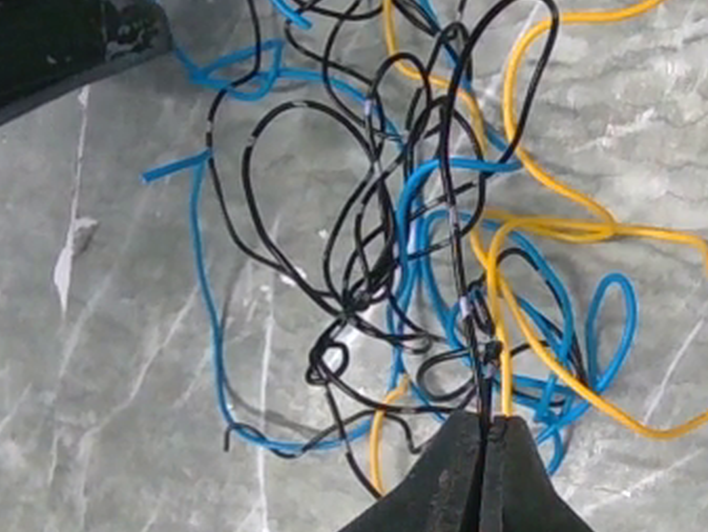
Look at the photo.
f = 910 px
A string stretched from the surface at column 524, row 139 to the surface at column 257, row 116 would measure 8.1 cm.
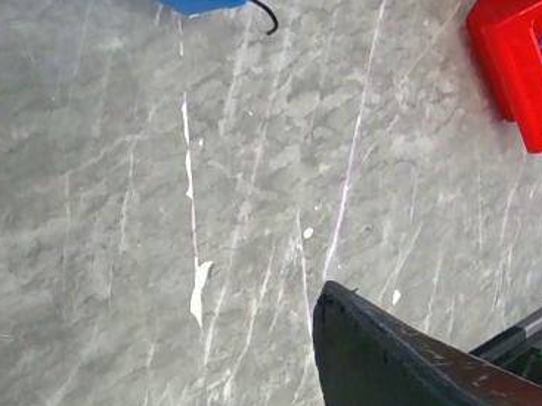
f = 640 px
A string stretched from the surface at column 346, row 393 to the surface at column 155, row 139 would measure 18.7 cm.
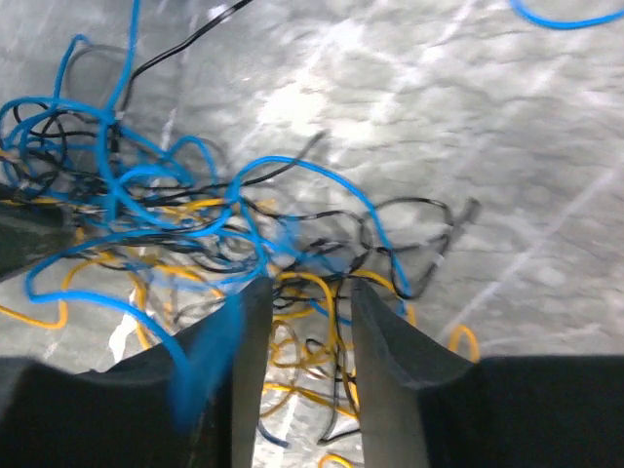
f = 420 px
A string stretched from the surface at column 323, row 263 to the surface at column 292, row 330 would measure 3.1 cm.
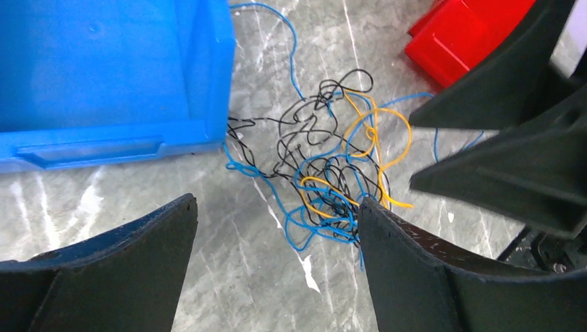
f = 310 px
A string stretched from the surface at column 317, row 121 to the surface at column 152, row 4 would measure 17.7 cm.
